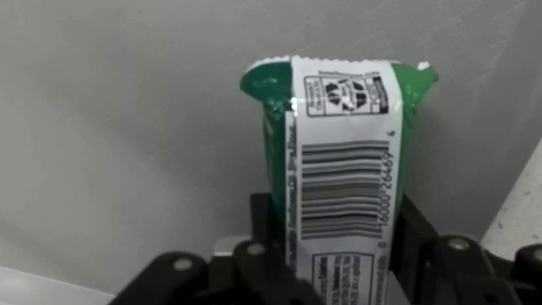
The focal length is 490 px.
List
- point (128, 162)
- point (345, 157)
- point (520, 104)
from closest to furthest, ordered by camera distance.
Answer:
point (345, 157) → point (520, 104) → point (128, 162)

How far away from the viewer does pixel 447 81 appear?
0.189 metres

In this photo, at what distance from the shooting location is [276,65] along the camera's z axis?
5.50 inches

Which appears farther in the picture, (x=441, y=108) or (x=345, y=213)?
(x=441, y=108)

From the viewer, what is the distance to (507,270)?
0.428ft

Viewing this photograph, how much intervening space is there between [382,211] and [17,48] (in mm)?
152

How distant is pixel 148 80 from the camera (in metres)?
0.193

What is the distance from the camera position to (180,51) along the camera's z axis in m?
0.188

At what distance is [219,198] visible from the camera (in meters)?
0.216

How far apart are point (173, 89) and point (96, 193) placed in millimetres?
64

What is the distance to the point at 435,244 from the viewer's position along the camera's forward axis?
0.128 metres

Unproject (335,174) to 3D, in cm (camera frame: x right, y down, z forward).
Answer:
(1.8, 0.6, 13.9)

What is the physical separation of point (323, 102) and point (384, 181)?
0.096ft

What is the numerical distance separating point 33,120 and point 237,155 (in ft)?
0.289

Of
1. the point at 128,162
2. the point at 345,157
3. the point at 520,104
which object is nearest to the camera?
the point at 345,157

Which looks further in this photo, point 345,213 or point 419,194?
point 419,194

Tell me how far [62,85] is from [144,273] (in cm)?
11.4

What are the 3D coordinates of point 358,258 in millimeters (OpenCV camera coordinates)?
(26, 32, 150)

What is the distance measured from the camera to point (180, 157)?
0.682 feet

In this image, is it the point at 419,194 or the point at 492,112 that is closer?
the point at 492,112

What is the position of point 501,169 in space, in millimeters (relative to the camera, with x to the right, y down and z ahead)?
(84, 6, 186)

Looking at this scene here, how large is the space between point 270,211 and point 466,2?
0.100 meters

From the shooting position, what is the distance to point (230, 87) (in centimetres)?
19.3
